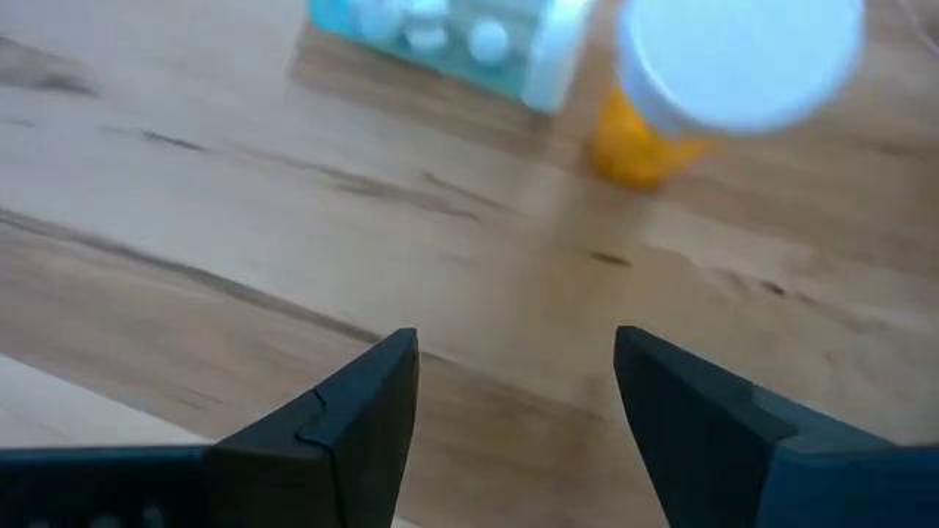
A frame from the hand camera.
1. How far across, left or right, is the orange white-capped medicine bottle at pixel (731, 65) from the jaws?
Right by 2.0 centimeters
